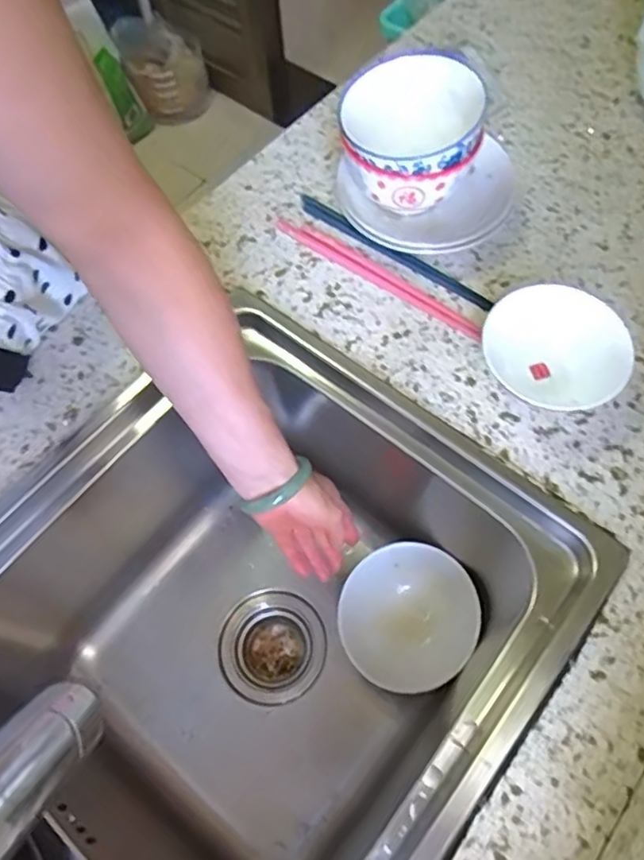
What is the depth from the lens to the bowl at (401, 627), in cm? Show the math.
Edge pixels: (408, 541), (408, 695)
True span across the line of sight ≈ 15.2 cm
Span in pixels = 695 - 541 = 154 px
Focal length ≈ 620 px
Depth = focal length * true span / span in pixels = 620 * 15.2 / 154 = 61.2 cm
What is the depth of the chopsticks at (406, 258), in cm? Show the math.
Edge pixels: (300, 200), (492, 307)
True span across the line of sight ≈ 20.9 cm
Span in pixels = sqrt((492 - 300)^2 + (307 - 200)^2) = 220 px
Depth = focal length * true span / span in pixels = 620 * 20.9 / 220 = 58.9 cm
